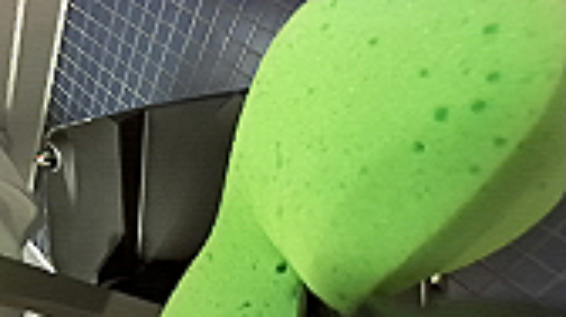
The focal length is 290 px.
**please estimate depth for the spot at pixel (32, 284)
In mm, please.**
227 millimeters

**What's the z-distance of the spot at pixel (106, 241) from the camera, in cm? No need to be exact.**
48 centimeters

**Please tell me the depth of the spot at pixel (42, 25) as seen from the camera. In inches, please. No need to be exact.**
35 inches

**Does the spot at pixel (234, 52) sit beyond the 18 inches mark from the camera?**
yes

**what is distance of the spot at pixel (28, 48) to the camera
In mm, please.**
885 millimeters

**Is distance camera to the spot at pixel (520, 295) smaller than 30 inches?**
yes

